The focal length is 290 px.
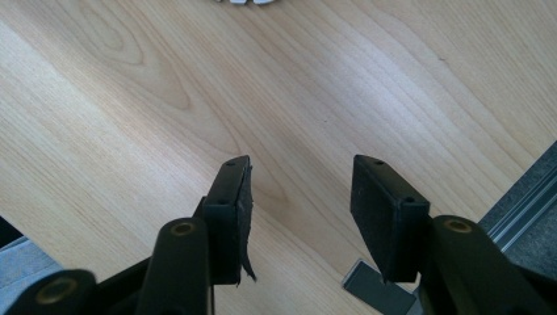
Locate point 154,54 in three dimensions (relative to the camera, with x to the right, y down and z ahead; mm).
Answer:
(-71, -59, 163)

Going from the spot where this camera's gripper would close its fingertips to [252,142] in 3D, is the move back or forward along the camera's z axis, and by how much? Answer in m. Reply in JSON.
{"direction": "forward", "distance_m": 0.058}

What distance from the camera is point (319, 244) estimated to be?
0.579 feet

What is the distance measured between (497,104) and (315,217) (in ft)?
0.449

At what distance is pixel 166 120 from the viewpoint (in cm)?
16.5

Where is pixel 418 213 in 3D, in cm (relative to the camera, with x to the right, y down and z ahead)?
(3.5, 1.4, 7.2)

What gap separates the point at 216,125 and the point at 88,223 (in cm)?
9.4

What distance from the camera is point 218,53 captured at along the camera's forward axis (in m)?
0.166

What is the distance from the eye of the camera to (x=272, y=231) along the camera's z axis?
17.4 cm

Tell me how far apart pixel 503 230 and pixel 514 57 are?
0.976 meters

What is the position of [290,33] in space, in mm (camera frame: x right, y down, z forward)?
(8, -73, 168)

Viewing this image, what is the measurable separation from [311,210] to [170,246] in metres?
0.121

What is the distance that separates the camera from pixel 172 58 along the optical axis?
16.4 centimetres

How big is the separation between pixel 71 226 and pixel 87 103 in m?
0.072

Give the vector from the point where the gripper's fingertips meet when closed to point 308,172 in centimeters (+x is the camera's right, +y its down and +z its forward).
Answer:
(0.9, 0.3, 6.1)

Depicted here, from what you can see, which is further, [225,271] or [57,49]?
[57,49]

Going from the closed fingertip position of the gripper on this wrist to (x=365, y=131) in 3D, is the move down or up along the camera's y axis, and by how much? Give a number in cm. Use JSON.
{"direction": "up", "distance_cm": 2.2}

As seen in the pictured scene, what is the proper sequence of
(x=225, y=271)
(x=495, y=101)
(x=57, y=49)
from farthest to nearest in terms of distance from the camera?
(x=495, y=101) > (x=57, y=49) > (x=225, y=271)

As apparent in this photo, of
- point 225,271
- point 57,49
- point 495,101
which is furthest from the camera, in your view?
point 495,101

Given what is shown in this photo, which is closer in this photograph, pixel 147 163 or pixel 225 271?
pixel 225 271

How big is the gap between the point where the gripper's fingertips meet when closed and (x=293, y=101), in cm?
7.1

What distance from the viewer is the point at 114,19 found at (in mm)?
160

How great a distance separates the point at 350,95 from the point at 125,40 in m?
0.134

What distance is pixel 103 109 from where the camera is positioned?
0.162 meters

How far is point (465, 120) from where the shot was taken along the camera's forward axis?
0.180 metres

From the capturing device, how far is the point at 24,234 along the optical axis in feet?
0.533

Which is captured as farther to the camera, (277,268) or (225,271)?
(277,268)
